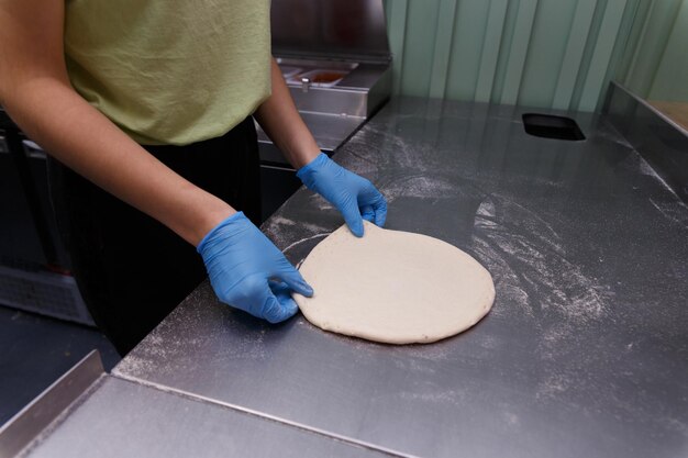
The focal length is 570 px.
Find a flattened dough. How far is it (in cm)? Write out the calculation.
Location: (394, 286)
Edges: (303, 277), (492, 294)
Apparent size = √((492 - 303)² + (294 - 277)²) = 190 px
Real size ≈ 27.3 cm
Distance = focal length · real size / apparent size = 570 · 27.3 / 190 = 81.9 cm
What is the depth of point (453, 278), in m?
0.84
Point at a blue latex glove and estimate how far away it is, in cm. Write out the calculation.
Location: (251, 270)
Edges: (211, 231), (293, 314)
Apparent size = √((293 - 211)² + (314 - 231)²) = 117 px
Real size ≈ 15.4 cm
Distance = focal length · real size / apparent size = 570 · 15.4 / 117 = 75.0 cm
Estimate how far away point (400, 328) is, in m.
0.73
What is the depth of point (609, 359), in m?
0.71
